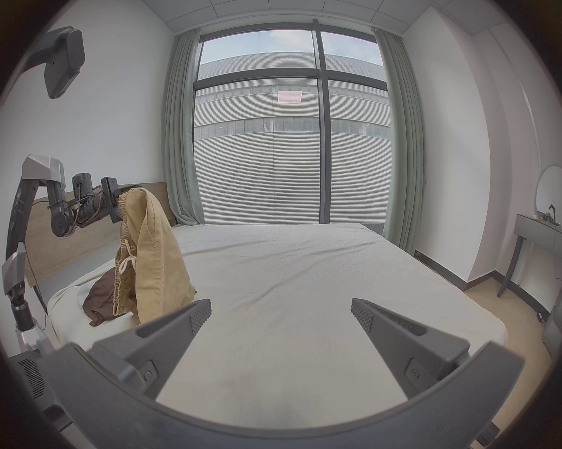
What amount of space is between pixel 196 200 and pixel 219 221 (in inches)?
12.70

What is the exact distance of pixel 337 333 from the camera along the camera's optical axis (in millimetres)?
347

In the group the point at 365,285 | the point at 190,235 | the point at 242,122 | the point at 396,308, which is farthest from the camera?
the point at 242,122

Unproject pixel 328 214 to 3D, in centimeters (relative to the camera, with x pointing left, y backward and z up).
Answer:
(-47.1, -145.9, 10.6)

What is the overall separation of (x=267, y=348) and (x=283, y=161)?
149.1cm

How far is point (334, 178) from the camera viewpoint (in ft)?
4.59

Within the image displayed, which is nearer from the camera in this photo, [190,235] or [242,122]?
[190,235]

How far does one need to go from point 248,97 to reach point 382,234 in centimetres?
206.6

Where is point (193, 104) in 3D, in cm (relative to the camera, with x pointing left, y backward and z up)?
(91.9, -118.6, 126.3)

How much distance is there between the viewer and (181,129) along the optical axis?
3.865 feet

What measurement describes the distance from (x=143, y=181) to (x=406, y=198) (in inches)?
100.69

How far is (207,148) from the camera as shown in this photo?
138.4 cm

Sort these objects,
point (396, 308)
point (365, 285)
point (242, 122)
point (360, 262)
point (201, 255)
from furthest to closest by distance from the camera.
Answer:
point (242, 122), point (201, 255), point (360, 262), point (365, 285), point (396, 308)

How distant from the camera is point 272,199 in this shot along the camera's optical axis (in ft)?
5.11

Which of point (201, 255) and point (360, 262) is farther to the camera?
point (201, 255)

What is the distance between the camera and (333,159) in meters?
1.36

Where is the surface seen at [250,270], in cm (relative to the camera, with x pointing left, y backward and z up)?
(13.8, -68.0, -21.1)

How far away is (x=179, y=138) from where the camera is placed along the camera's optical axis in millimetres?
1201

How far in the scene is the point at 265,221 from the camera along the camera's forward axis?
1612mm

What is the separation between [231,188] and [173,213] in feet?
2.23

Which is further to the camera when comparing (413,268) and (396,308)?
(413,268)

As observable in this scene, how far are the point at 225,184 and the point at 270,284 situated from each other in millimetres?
1252

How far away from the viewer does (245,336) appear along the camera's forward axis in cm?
35.2
